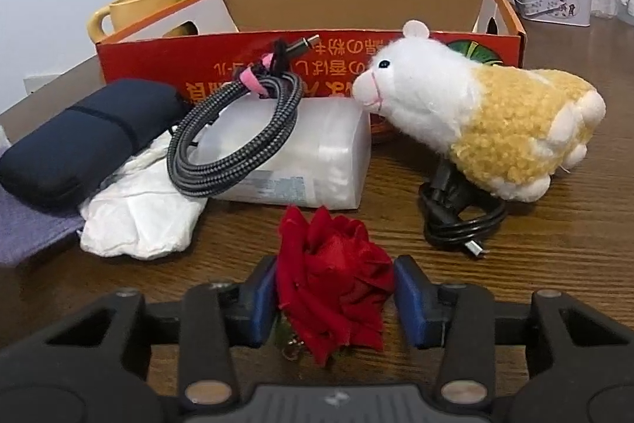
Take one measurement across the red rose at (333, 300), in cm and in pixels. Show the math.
Actual size ≈ 4.4 cm
Edge pixels: (330, 355), (338, 216)
Size in pixels = √((338 − 330)² + (355 − 216)²) = 139 px
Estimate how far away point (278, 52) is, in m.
0.245
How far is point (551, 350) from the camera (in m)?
0.066
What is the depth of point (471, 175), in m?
0.202
